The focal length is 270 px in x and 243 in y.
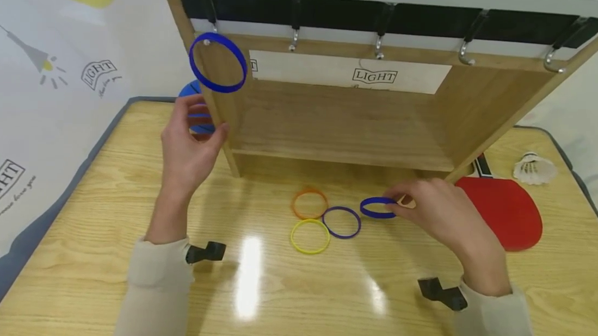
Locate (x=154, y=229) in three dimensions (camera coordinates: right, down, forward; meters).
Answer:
(-0.174, 0.082, 0.329)

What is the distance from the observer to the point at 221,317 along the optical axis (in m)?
0.41

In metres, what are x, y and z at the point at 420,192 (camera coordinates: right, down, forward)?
(0.154, 0.034, 0.345)

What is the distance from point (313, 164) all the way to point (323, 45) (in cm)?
32.0

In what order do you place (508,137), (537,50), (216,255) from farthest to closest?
(508,137)
(216,255)
(537,50)

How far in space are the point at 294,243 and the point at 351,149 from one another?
0.20m

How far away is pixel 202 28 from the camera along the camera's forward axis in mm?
270

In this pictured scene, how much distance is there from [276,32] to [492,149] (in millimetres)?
561

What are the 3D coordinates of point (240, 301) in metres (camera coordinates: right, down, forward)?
(-0.089, 0.226, 0.416)

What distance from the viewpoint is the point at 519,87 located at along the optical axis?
327 mm

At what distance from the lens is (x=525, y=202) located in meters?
0.49

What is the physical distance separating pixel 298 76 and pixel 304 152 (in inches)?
9.25

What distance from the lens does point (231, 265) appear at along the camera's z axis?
446 millimetres

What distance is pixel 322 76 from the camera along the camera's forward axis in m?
0.58

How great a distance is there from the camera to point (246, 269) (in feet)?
1.45

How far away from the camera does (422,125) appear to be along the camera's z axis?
1.627ft

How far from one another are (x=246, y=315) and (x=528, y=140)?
2.310 feet

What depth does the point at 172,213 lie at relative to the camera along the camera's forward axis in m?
0.33

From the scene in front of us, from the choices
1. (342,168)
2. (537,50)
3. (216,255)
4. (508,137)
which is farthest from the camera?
(508,137)

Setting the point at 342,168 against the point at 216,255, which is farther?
the point at 342,168

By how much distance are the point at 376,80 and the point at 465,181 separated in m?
0.29

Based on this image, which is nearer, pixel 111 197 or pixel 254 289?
pixel 254 289

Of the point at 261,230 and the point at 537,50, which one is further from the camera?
the point at 261,230
